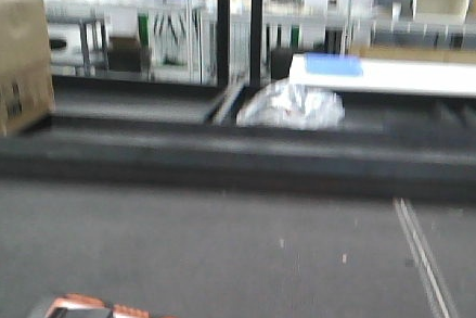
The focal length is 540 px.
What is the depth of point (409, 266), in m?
0.721
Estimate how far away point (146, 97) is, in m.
1.807
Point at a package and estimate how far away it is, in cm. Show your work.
Position in the image: (286, 105)
Endpoints: (250, 101), (343, 108)
Size in the image = √((343 − 250)² + (108 − 101)²) = 93 px
True size ≈ 28.5 cm
Depth = focal length × true size / size in the image = 540 × 28.5 / 93 = 165.5 cm
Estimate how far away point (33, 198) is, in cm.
86.3
